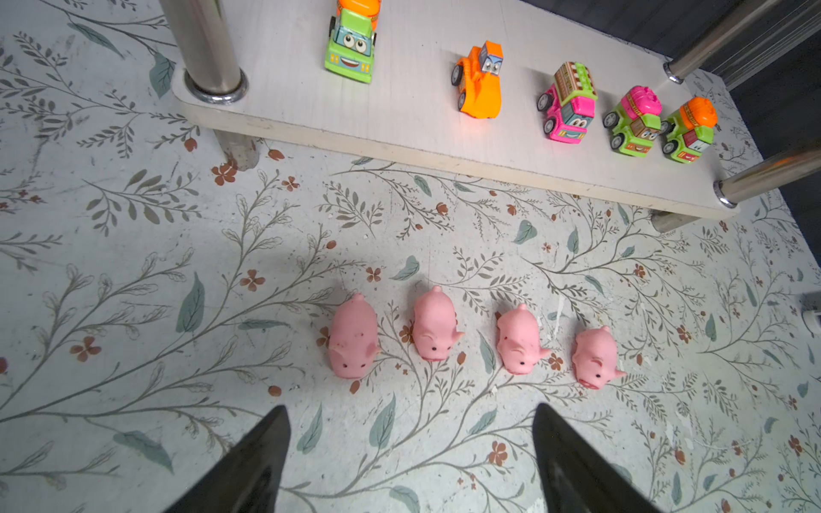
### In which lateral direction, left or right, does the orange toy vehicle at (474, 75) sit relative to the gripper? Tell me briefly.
Confirmed: right.

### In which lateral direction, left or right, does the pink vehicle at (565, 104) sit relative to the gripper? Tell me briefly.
Confirmed: right.

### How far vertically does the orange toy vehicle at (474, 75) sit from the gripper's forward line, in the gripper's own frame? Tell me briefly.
Moving 0.103 meters up aligns it.

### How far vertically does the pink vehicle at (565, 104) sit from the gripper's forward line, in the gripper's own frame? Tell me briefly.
I'd say 0.087 meters up.

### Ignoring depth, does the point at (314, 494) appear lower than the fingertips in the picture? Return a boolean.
True.

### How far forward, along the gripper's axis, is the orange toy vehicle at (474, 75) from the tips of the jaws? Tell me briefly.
0.172 meters along the approach axis.

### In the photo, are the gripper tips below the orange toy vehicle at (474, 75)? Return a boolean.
True.

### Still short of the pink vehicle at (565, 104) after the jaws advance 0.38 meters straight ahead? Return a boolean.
False

